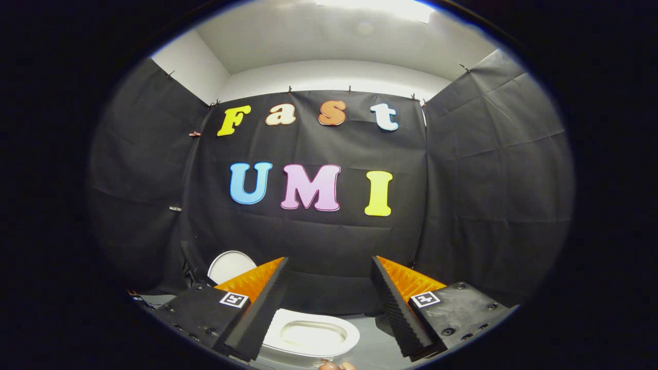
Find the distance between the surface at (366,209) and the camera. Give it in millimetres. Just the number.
1000
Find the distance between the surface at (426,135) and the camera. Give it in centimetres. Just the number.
104.6
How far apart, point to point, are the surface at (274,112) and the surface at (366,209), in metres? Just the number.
1.103
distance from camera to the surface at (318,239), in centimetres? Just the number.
99.6
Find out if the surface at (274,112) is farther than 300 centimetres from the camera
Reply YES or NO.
NO
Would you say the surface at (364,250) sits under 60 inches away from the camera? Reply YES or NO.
YES
